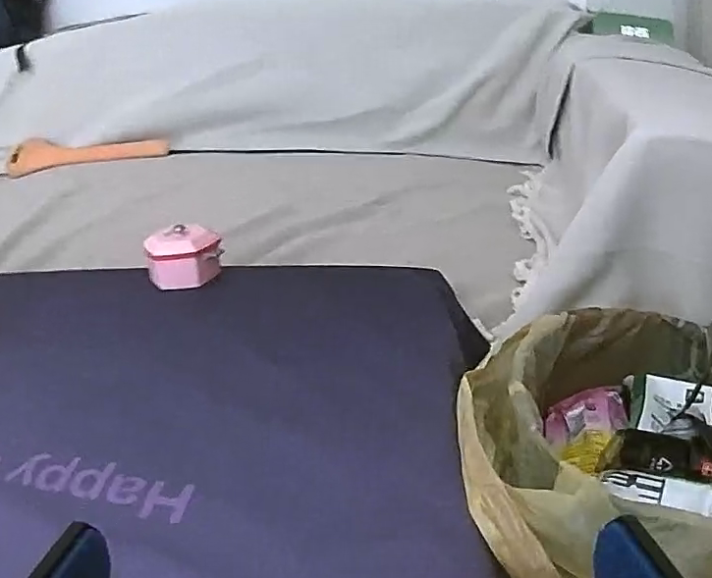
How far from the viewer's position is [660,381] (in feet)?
1.28

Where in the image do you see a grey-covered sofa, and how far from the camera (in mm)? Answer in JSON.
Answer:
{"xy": [258, 131], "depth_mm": 1057}

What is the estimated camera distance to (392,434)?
1.025 ft

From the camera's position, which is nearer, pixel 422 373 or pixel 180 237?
pixel 422 373

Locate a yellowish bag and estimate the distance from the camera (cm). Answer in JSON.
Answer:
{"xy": [553, 514], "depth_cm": 25.4}

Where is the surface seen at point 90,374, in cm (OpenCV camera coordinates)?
(-17.7, 5.3, 37.2)

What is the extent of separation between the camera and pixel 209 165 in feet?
3.05

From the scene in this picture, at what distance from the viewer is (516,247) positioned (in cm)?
64.4

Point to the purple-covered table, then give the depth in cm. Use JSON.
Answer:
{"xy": [258, 524], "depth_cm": 25.2}

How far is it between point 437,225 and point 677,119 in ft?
1.09

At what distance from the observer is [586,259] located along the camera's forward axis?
16.57 inches

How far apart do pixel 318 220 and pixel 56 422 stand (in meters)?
0.43

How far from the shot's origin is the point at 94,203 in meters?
0.81

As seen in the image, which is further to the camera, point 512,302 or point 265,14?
point 265,14

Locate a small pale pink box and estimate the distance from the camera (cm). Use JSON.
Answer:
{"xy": [185, 256], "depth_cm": 48.3}

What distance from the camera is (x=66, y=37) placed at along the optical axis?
42.66 inches

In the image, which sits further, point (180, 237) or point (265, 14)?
point (265, 14)

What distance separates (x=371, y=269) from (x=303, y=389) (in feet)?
0.61

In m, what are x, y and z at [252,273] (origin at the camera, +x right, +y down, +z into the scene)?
(-0.089, -0.014, 0.519)

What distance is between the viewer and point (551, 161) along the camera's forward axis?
0.93m

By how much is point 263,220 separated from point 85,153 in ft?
1.96
